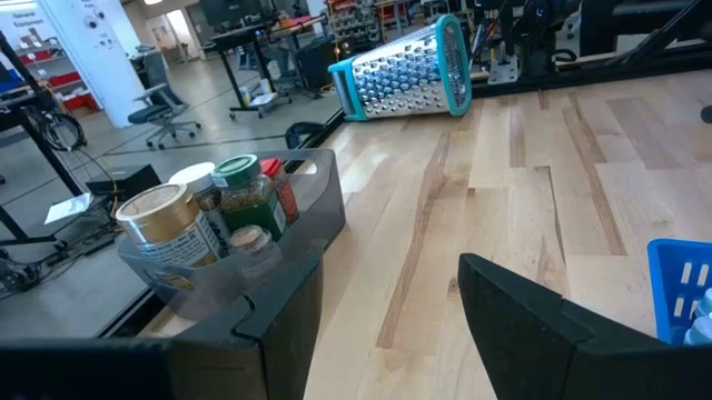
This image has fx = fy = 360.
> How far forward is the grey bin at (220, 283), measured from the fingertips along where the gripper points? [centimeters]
13.9
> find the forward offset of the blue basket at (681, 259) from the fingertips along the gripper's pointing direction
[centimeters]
8.6
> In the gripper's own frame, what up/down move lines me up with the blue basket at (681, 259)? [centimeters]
4.5 down
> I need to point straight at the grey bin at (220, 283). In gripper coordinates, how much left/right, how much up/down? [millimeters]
116 to the left, 95 down
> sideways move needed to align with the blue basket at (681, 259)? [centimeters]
17.5 to the right
